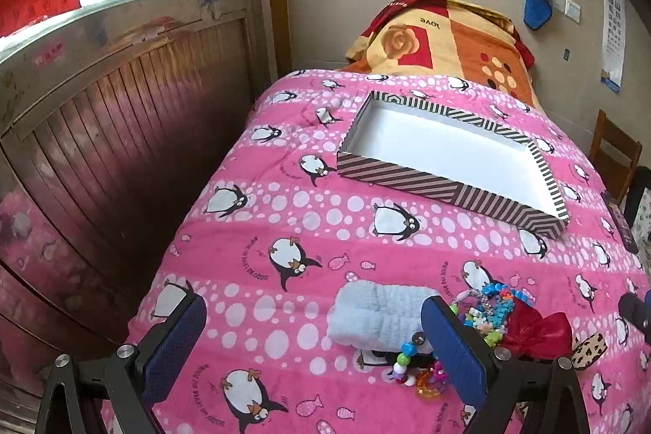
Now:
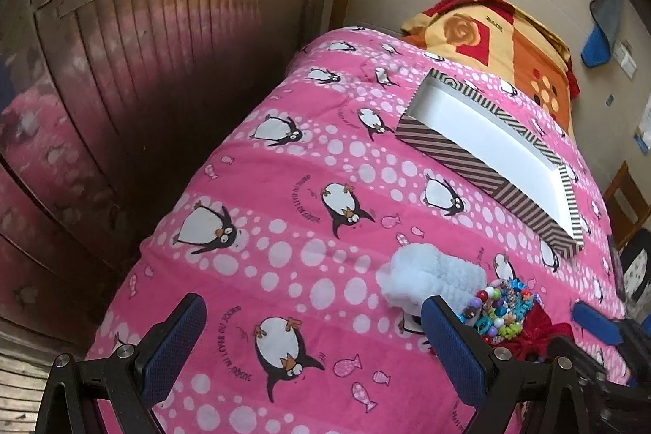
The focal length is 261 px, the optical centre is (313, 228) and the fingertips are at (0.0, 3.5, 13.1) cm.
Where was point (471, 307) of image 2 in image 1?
[419, 332]
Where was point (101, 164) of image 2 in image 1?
[86, 256]
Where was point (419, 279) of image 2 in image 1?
[355, 317]
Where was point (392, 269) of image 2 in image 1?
[333, 312]
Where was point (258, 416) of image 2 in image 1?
out of view
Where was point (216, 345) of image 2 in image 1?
[192, 399]
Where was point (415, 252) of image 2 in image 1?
[351, 291]
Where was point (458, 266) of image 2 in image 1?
[400, 294]
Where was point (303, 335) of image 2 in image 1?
[263, 383]
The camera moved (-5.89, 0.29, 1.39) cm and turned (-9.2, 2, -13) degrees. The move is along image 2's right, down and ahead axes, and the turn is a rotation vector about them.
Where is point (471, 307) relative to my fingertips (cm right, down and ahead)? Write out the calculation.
Same point in image 1: (419, 332)
Lens distortion: too large to triangulate
Depth ≈ 15.0 cm
Right of the camera ≈ 10.9 cm
Down from the camera ≈ 5.4 cm
From the fingertips = (right, down, depth) − fingertips = (10.9, 5.4, 15.0) − (0.0, 3.5, 13.1) = (10.9, 1.9, 1.9) cm
If I closed now, would that point be between the fingertips? no
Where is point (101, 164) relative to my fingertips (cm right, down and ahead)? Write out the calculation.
Same point in image 1: (86, 256)
Lens distortion: too large to triangulate
Depth ≈ 21.0 cm
Right of the camera ≈ -23.2 cm
Down from the camera ≈ -7.0 cm
From the fingertips = (right, down, depth) − fingertips = (-23.2, -7.0, 21.0) − (0.0, 3.5, 13.1) = (-23.2, -10.5, 7.9) cm
If I closed now, would that point be between the fingertips? no
